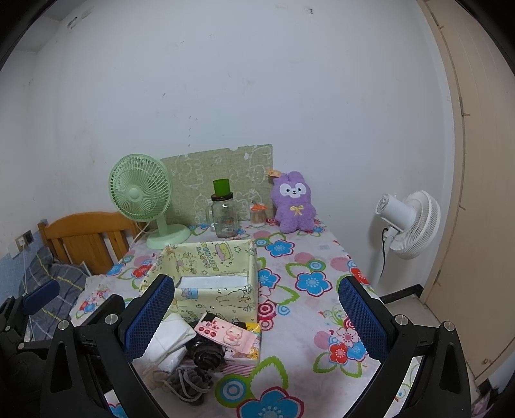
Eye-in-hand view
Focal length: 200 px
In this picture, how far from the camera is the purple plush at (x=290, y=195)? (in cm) 64.0
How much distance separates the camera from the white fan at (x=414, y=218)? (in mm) 578
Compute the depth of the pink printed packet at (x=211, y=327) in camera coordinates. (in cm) 26.9
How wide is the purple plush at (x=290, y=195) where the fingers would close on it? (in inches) 4.7
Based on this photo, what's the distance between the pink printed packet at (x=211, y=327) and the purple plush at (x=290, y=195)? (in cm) 48.1
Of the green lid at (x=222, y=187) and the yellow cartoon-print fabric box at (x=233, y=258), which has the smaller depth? yellow cartoon-print fabric box
